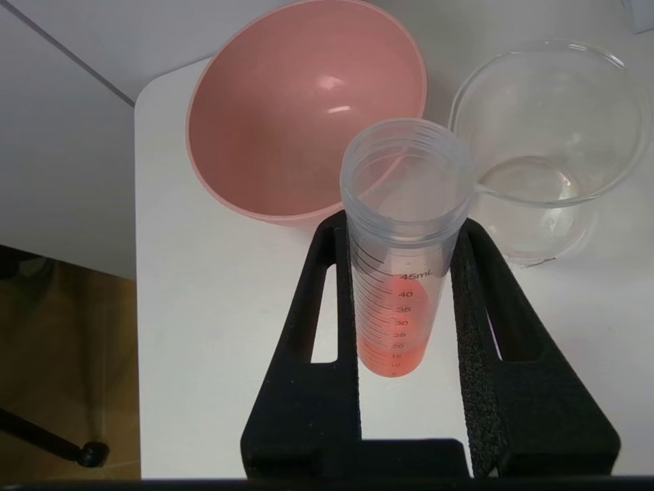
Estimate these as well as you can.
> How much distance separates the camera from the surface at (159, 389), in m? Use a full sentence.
The distance from the camera to the surface at (159, 389) is 0.33 metres.
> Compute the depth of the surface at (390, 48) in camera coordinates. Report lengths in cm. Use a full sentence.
The surface at (390, 48) is at a depth of 27 centimetres.
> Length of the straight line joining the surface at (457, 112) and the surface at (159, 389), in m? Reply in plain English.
Straight-line distance, the surface at (457, 112) to the surface at (159, 389): 0.27 metres.
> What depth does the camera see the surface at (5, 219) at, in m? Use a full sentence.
Relative to the camera, the surface at (5, 219) sits at a depth of 0.63 metres.
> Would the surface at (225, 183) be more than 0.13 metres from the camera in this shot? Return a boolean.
True
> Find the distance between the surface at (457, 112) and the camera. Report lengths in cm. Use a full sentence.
The surface at (457, 112) sits 20 centimetres from the camera.
